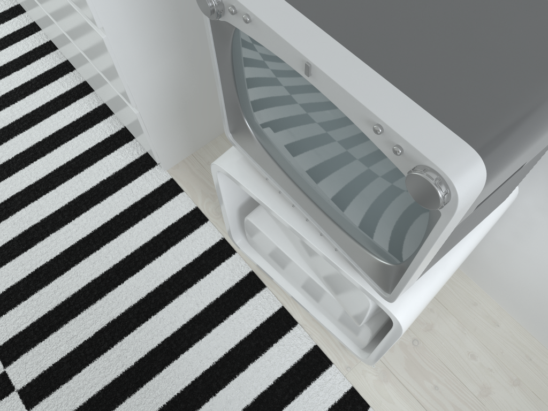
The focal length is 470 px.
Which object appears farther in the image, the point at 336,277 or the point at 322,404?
the point at 322,404

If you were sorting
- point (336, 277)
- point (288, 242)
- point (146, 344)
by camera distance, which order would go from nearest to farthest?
1. point (336, 277)
2. point (288, 242)
3. point (146, 344)

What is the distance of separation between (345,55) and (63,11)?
923mm

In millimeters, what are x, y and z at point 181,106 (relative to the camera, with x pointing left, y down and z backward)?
(249, -266, -1278)

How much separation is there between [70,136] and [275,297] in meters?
0.83

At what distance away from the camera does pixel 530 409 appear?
1.10 metres

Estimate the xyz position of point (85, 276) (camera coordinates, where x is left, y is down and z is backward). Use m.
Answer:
(0.51, 0.19, -1.28)

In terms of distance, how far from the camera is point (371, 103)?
46 cm

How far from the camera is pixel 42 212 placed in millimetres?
1376

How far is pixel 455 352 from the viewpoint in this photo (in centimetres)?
117

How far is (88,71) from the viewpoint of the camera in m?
1.39

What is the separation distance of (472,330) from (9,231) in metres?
1.28

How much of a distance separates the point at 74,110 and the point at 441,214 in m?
1.40

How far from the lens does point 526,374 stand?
1140mm

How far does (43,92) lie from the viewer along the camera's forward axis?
5.22 feet

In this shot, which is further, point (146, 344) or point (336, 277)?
point (146, 344)

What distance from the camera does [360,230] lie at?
69cm

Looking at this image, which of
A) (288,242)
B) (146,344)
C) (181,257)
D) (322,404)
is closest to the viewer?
(288,242)

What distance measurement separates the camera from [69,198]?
140 cm

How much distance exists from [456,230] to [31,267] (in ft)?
3.78

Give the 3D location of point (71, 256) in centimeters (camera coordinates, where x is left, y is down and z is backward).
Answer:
(56, 14, -131)

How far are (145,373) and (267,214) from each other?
1.65 ft
